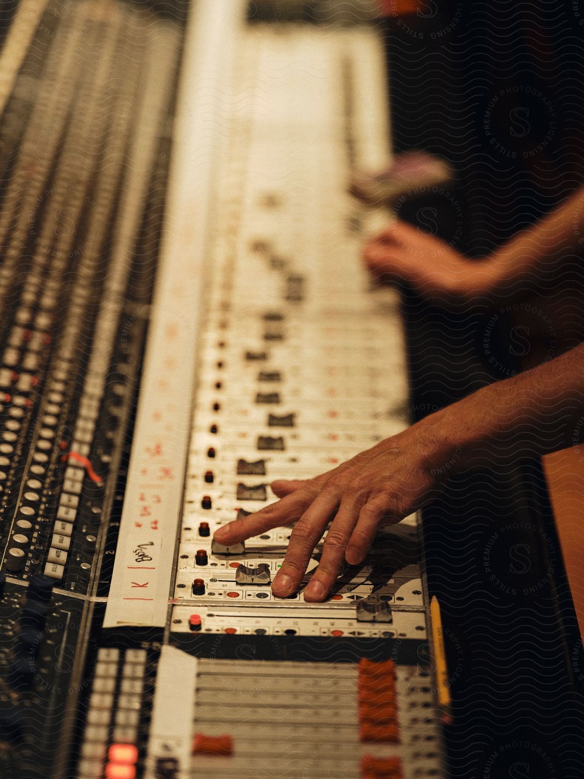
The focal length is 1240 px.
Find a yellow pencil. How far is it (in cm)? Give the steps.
Pixel: (441, 664)
Opposite edges: (433, 595), (447, 723)
Span in the image = sqrt((447 - 433)^2 + (723 - 595)^2) = 129 px
Real span: about 9.5 cm
Depth = focal length * real span / span in the image = 1240 * 9.5 / 129 = 91.3 cm
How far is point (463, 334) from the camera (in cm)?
130.6
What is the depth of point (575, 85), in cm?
133.4
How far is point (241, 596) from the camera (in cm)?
96.9
